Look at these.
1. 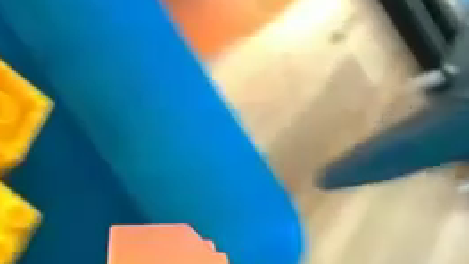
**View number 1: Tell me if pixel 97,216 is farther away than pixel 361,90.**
Nope

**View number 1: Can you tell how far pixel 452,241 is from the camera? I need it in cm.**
About 46.2 cm

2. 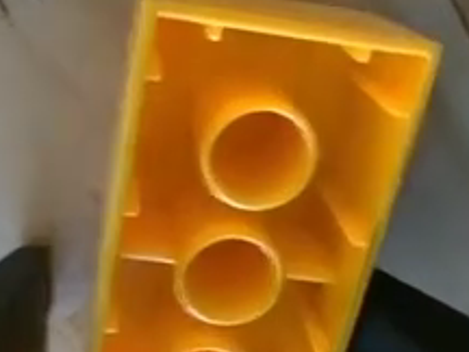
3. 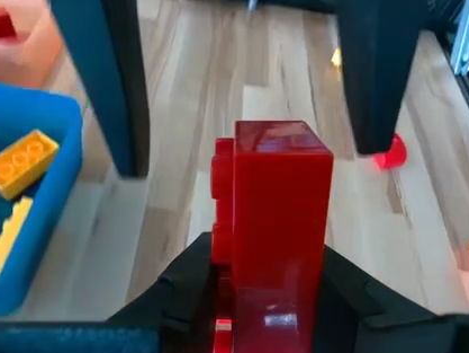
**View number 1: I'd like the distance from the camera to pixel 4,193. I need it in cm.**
About 19.4 cm

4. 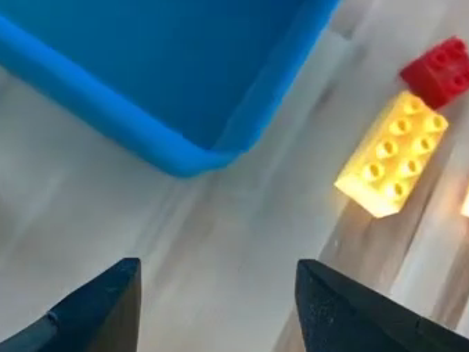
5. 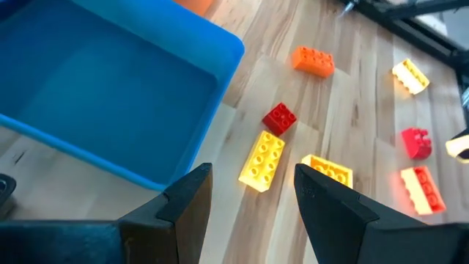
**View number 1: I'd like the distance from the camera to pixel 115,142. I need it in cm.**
About 25.7 cm

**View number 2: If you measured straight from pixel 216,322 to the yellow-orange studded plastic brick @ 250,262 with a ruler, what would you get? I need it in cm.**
About 0.9 cm

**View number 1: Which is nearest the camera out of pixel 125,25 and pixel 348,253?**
Pixel 125,25

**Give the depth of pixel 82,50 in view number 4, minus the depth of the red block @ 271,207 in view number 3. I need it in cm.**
16.1 cm

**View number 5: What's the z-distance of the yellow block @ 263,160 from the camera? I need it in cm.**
About 26.8 cm

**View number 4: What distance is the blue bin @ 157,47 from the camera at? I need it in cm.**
About 24.8 cm

